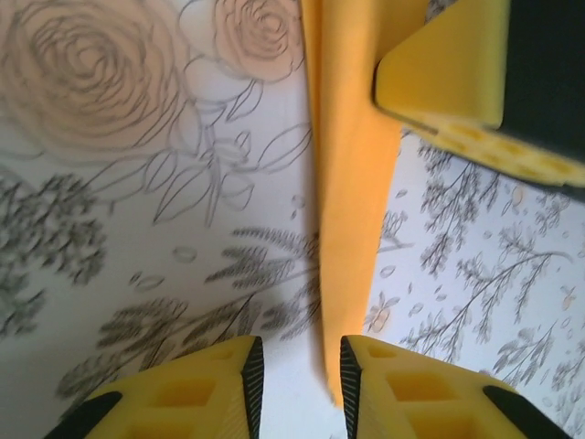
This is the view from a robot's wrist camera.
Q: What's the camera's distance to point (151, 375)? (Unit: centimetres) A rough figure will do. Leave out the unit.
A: 7
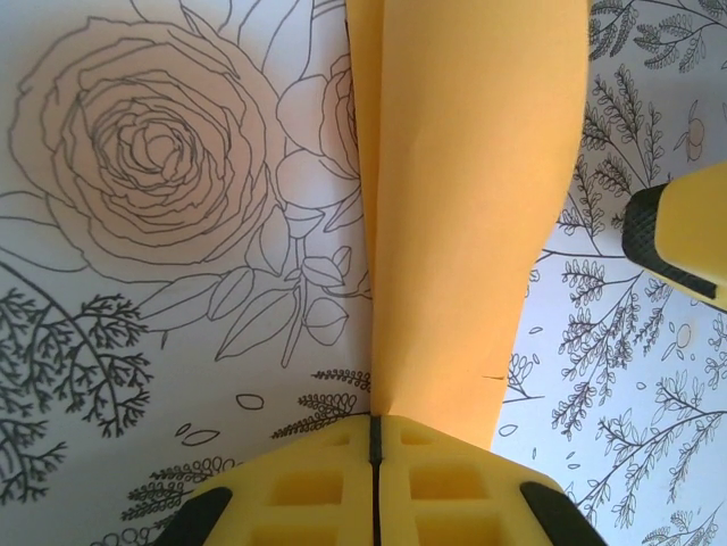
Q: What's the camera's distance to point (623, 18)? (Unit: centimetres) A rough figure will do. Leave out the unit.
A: 12
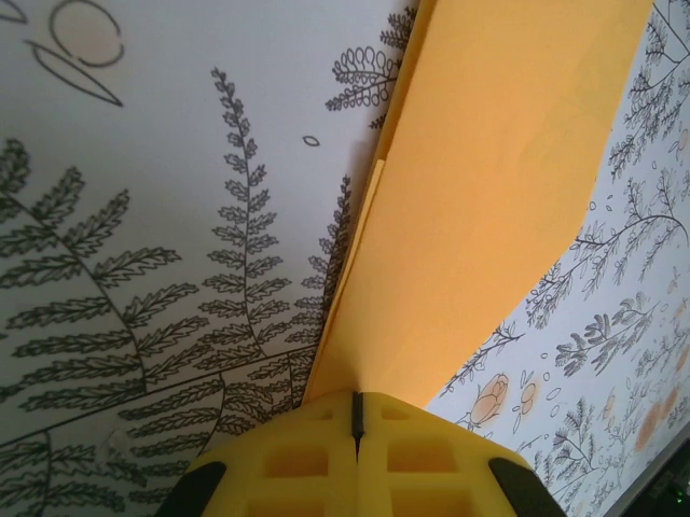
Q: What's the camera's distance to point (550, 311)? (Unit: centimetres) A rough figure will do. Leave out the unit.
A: 15
